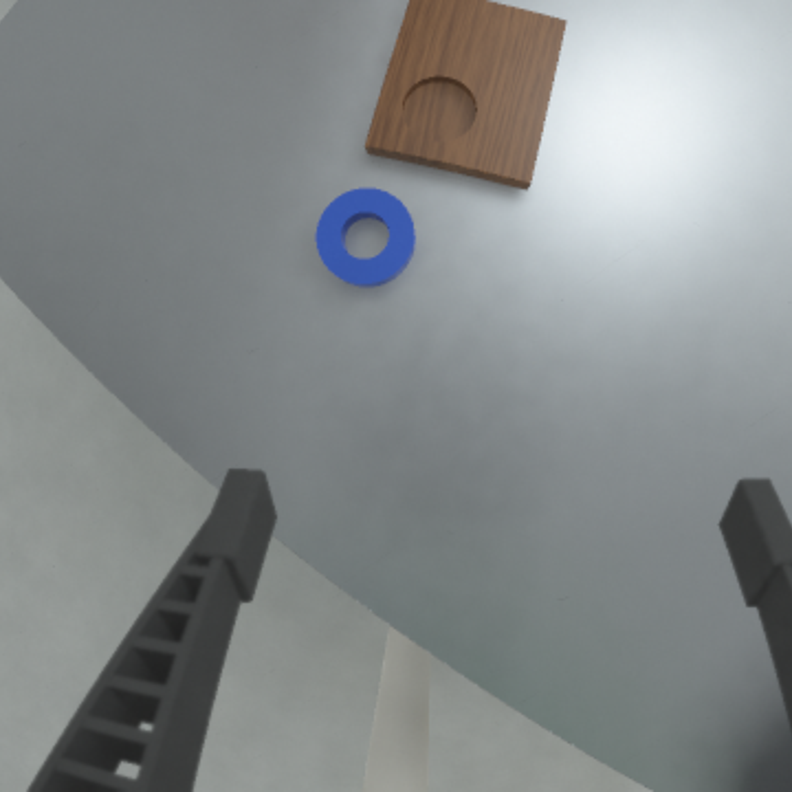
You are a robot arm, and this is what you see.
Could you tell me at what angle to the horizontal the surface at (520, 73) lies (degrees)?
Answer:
About 0 degrees.
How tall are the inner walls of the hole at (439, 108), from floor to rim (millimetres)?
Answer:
About 10 millimeters.
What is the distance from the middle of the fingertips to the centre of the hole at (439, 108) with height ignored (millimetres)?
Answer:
About 201 millimeters.
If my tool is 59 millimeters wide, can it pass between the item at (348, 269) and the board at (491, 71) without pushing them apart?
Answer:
Nope.
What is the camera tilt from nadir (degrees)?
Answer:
About 5 degrees.
